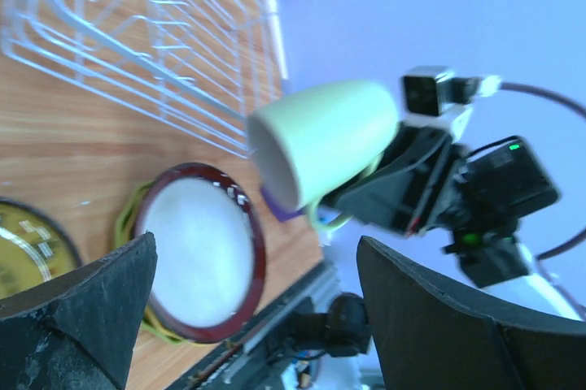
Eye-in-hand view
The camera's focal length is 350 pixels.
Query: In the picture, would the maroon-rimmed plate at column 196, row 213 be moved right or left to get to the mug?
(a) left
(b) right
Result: b
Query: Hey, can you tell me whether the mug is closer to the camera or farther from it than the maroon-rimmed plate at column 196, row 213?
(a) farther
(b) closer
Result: b
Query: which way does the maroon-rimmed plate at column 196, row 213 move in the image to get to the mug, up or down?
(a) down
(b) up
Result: b
